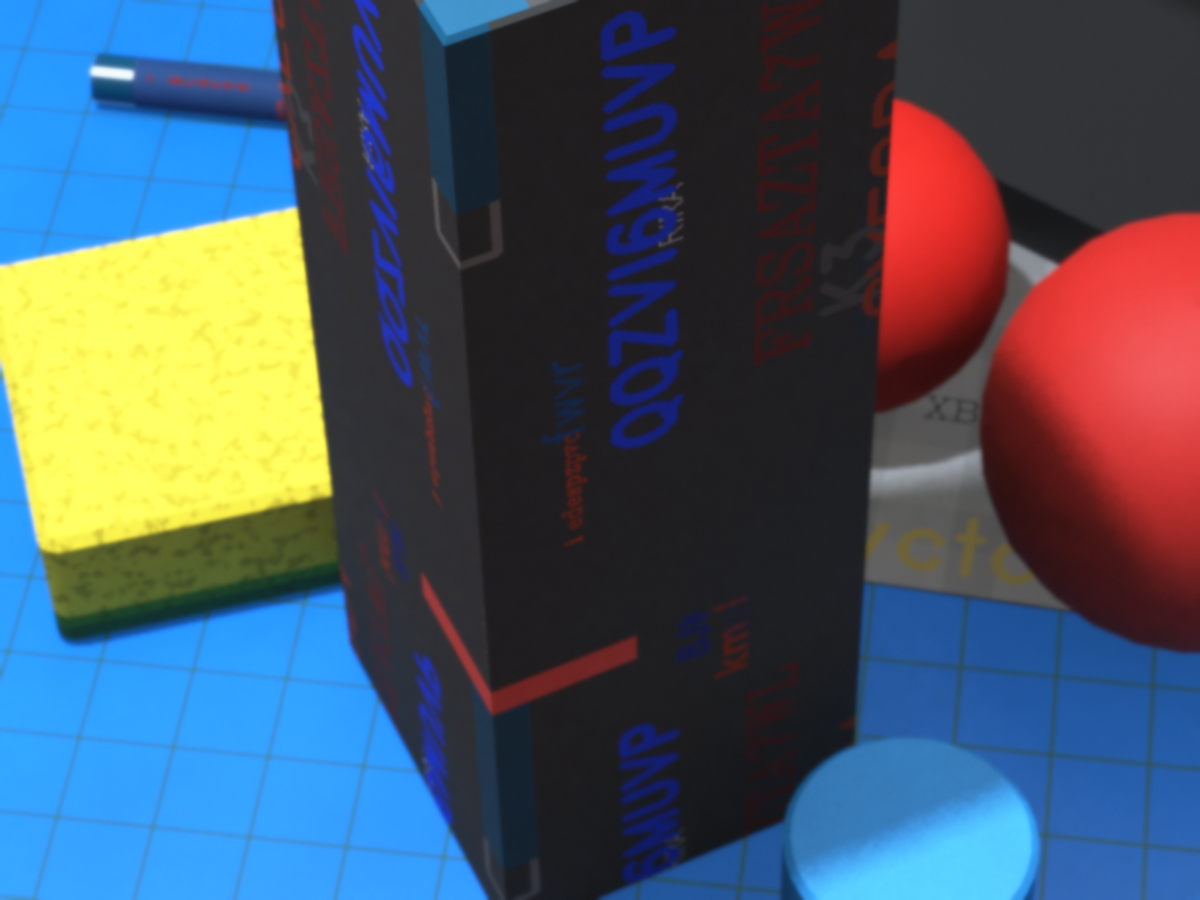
Along the camera's viewing axis, the spot at pixel (x=831, y=825) is 58.3 centimeters out.
The camera is separated from the battery at (x=187, y=87) by 75.0 centimeters.
The spot at pixel (x=595, y=743) sits 59.3 centimeters from the camera.
In the real scene, the spot at pixel (x=109, y=358) and the battery at (x=187, y=87) are separated by 9.6 centimeters, point to point.
Along the camera's viewing axis, the spot at pixel (x=274, y=75) is 74.9 centimeters out.
The distance between the lens and the spot at pixel (x=872, y=581) is 67.3 centimeters.
